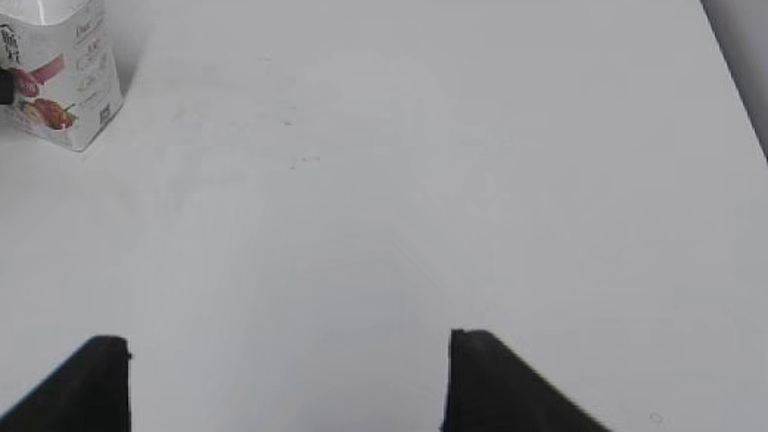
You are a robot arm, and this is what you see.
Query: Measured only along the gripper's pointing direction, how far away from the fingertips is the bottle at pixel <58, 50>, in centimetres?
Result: 30.4
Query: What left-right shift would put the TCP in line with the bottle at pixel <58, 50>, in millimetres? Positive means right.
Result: -121
